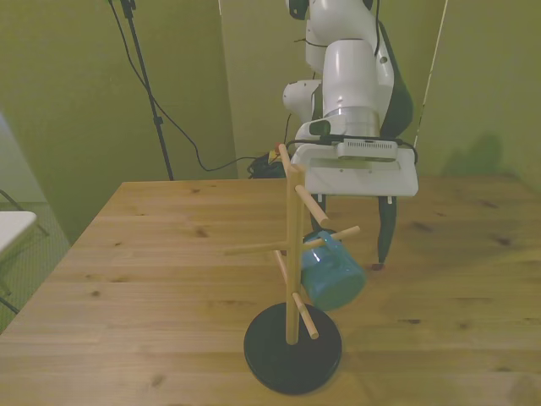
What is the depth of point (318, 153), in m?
0.493
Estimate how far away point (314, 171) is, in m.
0.488
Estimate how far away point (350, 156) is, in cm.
50.1
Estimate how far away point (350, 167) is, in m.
0.496
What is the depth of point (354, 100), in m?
0.489
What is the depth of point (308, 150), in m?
0.489
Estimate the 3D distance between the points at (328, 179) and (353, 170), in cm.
4.2
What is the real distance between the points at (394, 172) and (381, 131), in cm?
12.4
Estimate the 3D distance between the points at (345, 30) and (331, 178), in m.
0.346
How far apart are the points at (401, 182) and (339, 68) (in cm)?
19.6
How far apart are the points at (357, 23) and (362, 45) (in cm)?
16.6
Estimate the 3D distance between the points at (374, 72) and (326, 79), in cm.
7.3
